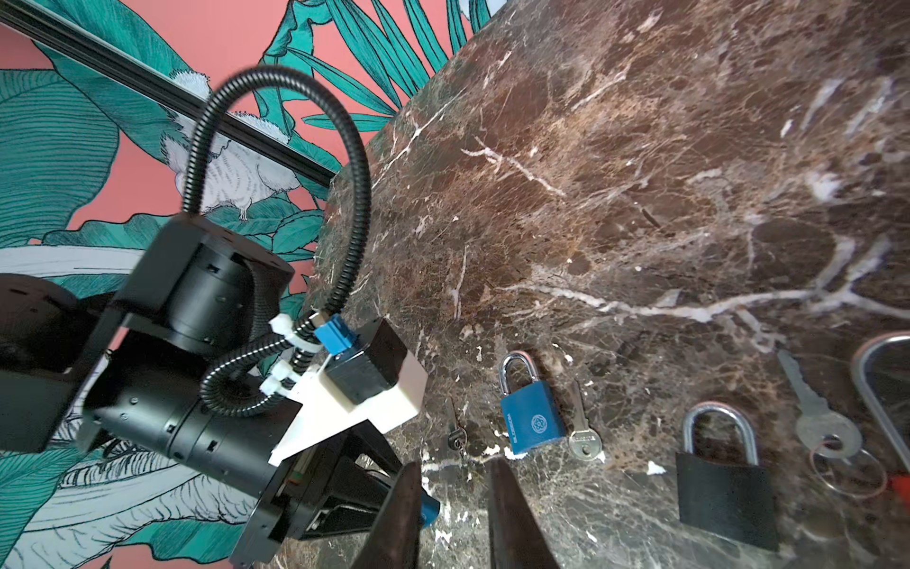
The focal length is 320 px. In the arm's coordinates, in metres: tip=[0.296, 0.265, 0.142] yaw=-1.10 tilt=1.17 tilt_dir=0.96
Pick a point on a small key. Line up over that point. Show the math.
Small key: at (586, 445)
Where the gripper would land: (624, 474)
Offset right in the picture ≈ -0.019 m
Offset up in the picture ≈ 0.014 m
Picture right, in the arm's axes = (cos(yaw), sin(yaw)) = (cos(-1.10), sin(-1.10)) = (0.454, -0.891)
Picture up, in the arm's axes = (-sin(yaw), cos(yaw)) = (0.891, 0.454)
Move = offset right · picture right + offset up · picture up = -0.019 · (0.454, -0.891) + 0.014 · (0.891, 0.454) = (0.004, 0.023) m
Goal = tip + move = (0.296, 0.265) + (0.004, 0.023) = (0.300, 0.288) m
Distance to move = √(0.004² + 0.023²) = 0.023 m
Already lined up (within 0.02 m)? 0.023 ≥ 0.02, so no
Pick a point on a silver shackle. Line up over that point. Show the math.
Silver shackle: at (709, 406)
Where the gripper would land: (624, 474)
Offset right in the picture ≈ 0.048 m
Offset up in the picture ≈ 0.026 m
Picture right, in the arm's axes = (cos(yaw), sin(yaw)) = (cos(-1.10), sin(-1.10)) = (0.454, -0.891)
Picture up, in the arm's axes = (-sin(yaw), cos(yaw)) = (0.891, 0.454)
Move = offset right · picture right + offset up · picture up = 0.048 · (0.454, -0.891) + 0.026 · (0.891, 0.454) = (0.045, -0.031) m
Goal = tip + move = (0.296, 0.265) + (0.045, -0.031) = (0.341, 0.234) m
Distance to move = √(0.045² + (-0.031)²) = 0.055 m
Already lined up (within 0.02 m)? 0.055 ≥ 0.02, so no
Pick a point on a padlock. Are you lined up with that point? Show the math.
Padlock: at (725, 492)
Where the gripper would land: (624, 474)
Offset right in the picture ≈ 0.044 m
Offset up in the picture ≈ -0.007 m
Picture right, in the arm's axes = (cos(yaw), sin(yaw)) = (cos(-1.10), sin(-1.10)) = (0.454, -0.891)
Picture up, in the arm's axes = (-sin(yaw), cos(yaw)) = (0.891, 0.454)
Move = offset right · picture right + offset up · picture up = 0.044 · (0.454, -0.891) + (-0.007) · (0.891, 0.454) = (0.014, -0.042) m
Goal = tip + move = (0.296, 0.265) + (0.014, -0.042) = (0.310, 0.223) m
Distance to move = √(0.014² + (-0.042)²) = 0.044 m
Lined up (within 0.02 m)? 0.044 ≥ 0.02, so no
